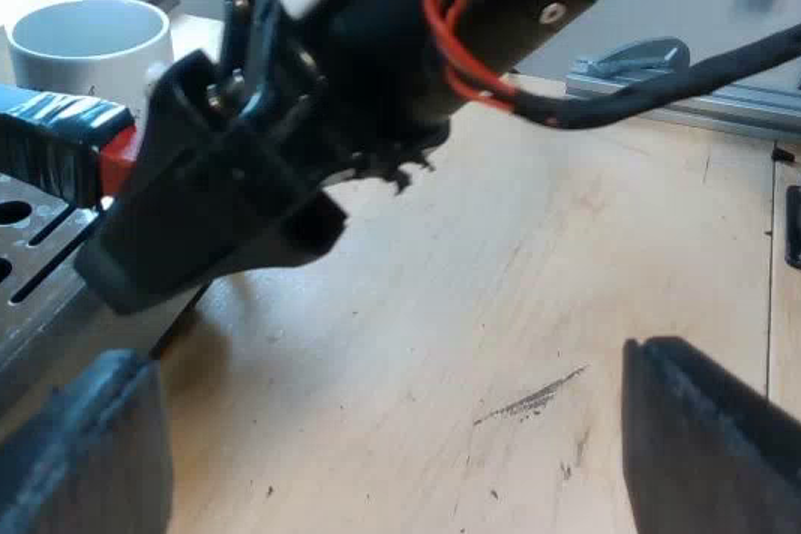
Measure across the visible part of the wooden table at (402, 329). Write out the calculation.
Actual span ≈ 27.0 cm
Opposite edges: (188, 329), (765, 329)
Apparent span = 765 - 188 = 577 px
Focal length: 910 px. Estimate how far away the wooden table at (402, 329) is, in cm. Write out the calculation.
Depth = focal length · actual span / apparent span = 910 · 27.0 / 577 = 42.6 cm
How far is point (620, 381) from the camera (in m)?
0.401
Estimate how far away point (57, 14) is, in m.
0.495
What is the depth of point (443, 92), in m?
0.219
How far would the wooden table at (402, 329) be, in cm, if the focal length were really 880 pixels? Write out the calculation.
Depth = focal length · actual span / apparent span = 880 · 27.0 / 577 = 41.2 cm
